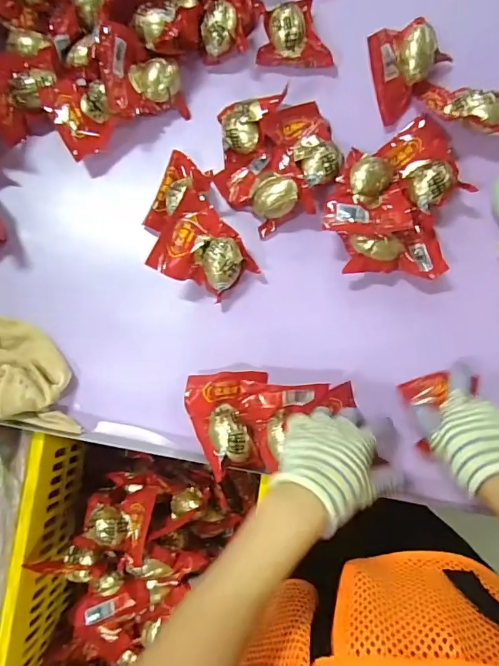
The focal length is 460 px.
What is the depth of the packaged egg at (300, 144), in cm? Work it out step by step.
Edge pixels: (282, 108), (331, 182)
Physical span: about 10.4 cm
Span in pixels = sqrt((331 - 282)^2 + (182 - 108)^2) = 89 px
Depth = focal length * physical span / span in pixels = 460 * 10.4 / 89 = 53.8 cm
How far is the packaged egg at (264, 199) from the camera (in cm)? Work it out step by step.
Edge pixels: (230, 206), (301, 169)
Physical span: about 9.5 cm
Span in pixels = sqrt((301 - 230)^2 + (206 - 169)^2) = 80 px
Depth = focal length * physical span / span in pixels = 460 * 9.5 / 80 = 54.6 cm
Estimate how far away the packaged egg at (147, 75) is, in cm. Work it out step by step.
Edge pixels: (123, 24), (123, 119)
Physical span: about 11.4 cm
Span in pixels = 119 - 24 = 95 px
Depth = focal length * physical span / span in pixels = 460 * 11.4 / 95 = 55.2 cm
